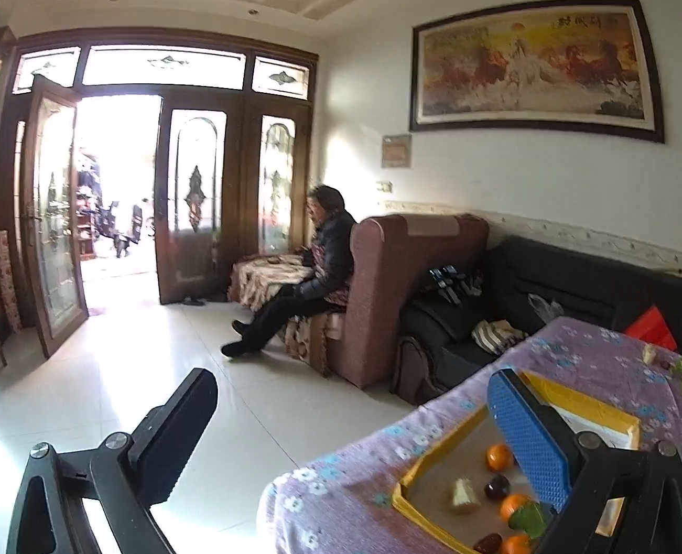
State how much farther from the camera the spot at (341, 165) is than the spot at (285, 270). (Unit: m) roughly 0.6 metres
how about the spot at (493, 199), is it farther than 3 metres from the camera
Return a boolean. false
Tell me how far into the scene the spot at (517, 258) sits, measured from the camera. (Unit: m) roughly 1.6 metres
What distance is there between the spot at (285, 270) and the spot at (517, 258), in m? roughly 1.6 metres
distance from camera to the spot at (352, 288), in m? roughly 1.6 metres
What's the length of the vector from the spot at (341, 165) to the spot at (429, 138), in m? roughly 1.1 metres
